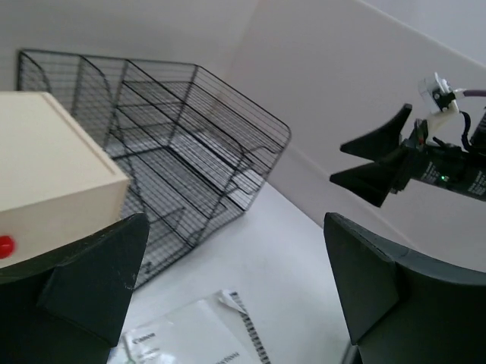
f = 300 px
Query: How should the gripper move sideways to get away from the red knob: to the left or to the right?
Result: right
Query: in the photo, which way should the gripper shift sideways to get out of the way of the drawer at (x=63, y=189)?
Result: right
